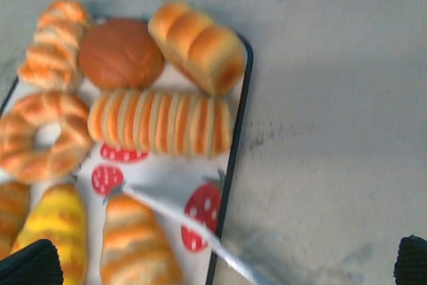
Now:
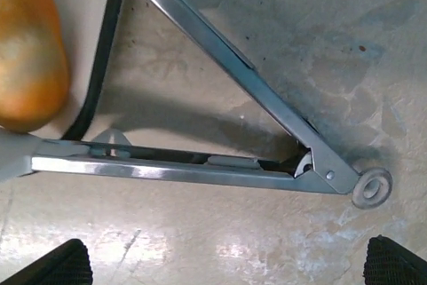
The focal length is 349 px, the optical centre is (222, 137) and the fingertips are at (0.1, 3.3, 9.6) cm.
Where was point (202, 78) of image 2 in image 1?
out of view
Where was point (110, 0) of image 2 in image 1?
[210, 267]
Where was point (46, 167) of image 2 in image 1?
out of view
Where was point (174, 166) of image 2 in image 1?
out of view
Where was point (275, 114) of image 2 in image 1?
out of view
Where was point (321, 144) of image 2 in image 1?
out of view
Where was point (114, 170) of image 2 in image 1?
out of view
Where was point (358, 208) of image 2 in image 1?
out of view
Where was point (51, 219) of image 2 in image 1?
out of view
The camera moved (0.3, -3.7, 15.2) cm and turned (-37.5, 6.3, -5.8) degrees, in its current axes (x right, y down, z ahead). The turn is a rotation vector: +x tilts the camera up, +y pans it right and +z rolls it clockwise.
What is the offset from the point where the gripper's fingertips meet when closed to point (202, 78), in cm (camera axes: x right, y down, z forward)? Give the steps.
In image 1: out of view, so can't triangulate
Depth by eye ≈ 17.2 cm
Right of the camera = (x - centre x) × depth / focal length = (202 - 222) × 17.2 / 349 = -1.0 cm
Down from the camera = (y - centre y) × depth / focal length = (78 - 137) × 17.2 / 349 = -2.9 cm
Offset = (right, down, depth) - fingertips = (-1.0, -2.9, 17.2) - (0.1, 3.3, 9.6) = (-1.1, -6.2, 7.6) cm
Between the fingers? no
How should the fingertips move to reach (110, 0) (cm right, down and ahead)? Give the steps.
In image 1: (210, 267)
Lens distortion: small
Without the rotation = (210, 267) rotated by (37.5, -6.3, 5.8) degrees = (169, 26)
Disparity in x = 169 - 110 = 59 px
Pixels from centre = 169 - 222 = -53 px
Depth = (focal length × move right - pixels from centre × move ahead) / disparity = (349 × 0.3 - (-53) × 15.2) / 59 = (104.7 - (-805.6)) / 59 = 910.3 / 59 = 15.4 cm
Right of the camera = (x - centre x) × depth / focal length = (110 - 222) × 15.4 / 349 = -4.9 cm
Down from the camera = (y - centre y) × depth / focal length = (0 - 137) × 15.4 / 349 = -6.0 cm
Offset = (right, down, depth) - fingertips = (-4.9, -6.0, 15.4) - (0.1, 3.3, 9.6) = (-5.0, -9.3, 5.8) cm
Between the fingers? no
